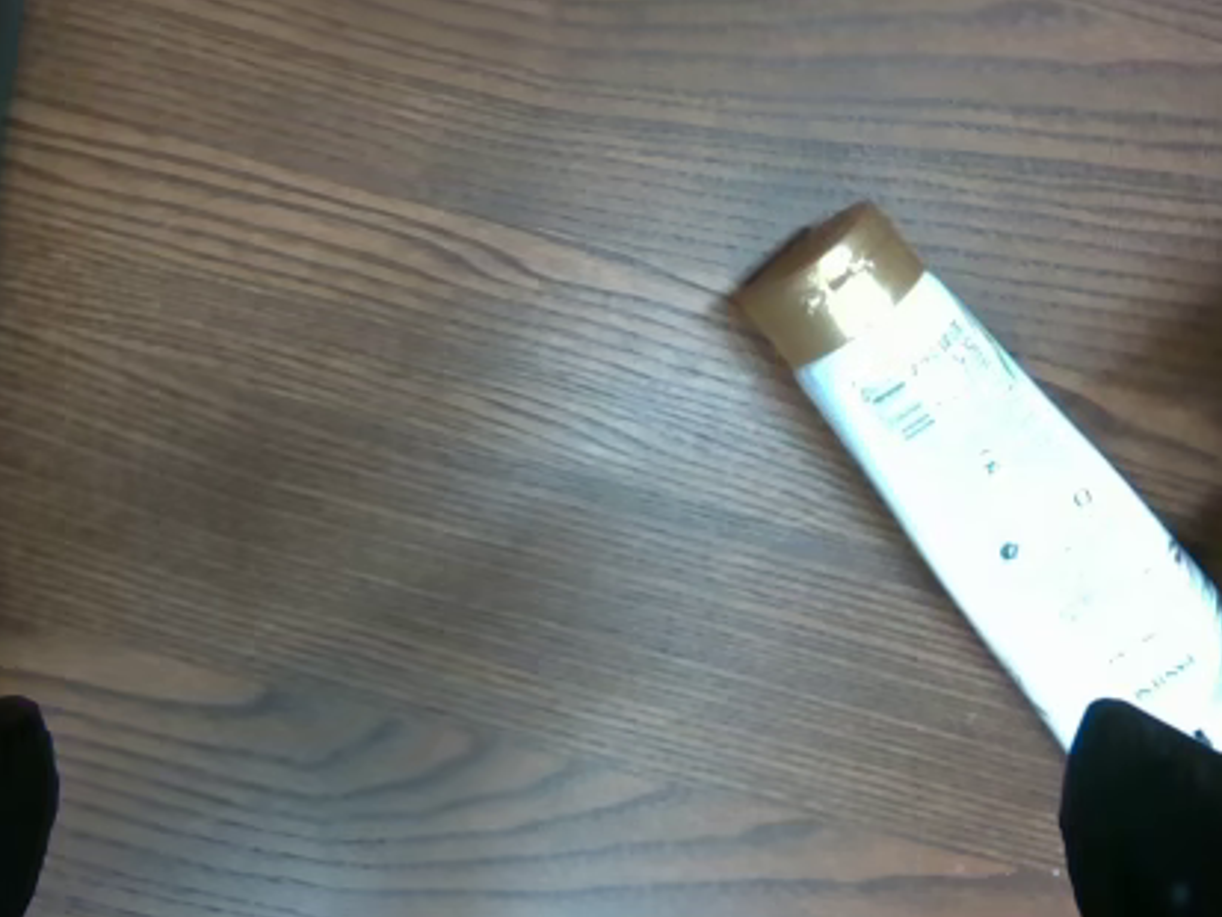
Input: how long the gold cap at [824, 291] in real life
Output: 51 millimetres
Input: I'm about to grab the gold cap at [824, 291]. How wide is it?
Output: 35 millimetres
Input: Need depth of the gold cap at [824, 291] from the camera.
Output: 291 millimetres
